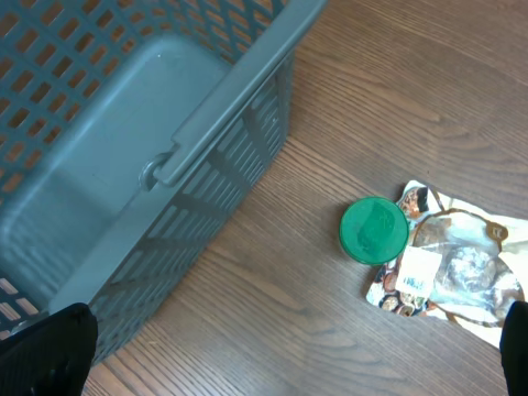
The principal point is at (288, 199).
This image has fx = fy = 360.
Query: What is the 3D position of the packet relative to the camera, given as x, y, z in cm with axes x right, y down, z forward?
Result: [22.3, 7.0, 40.7]
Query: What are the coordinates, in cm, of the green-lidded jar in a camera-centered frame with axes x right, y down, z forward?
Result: [8.4, 2.4, 34.4]
